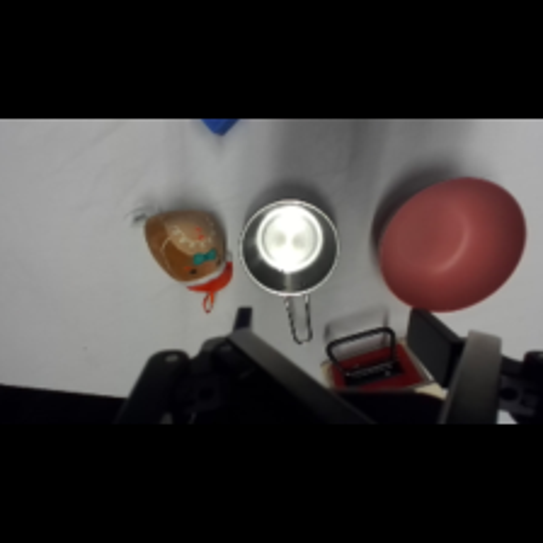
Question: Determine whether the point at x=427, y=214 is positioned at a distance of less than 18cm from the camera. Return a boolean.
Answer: false

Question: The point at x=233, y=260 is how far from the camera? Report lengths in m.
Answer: 0.445

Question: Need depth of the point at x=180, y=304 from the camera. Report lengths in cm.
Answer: 47.7

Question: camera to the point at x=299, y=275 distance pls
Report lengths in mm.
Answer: 437

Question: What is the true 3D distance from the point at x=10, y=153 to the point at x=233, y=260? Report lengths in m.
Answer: 0.340

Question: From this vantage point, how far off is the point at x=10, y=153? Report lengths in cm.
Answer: 40.7

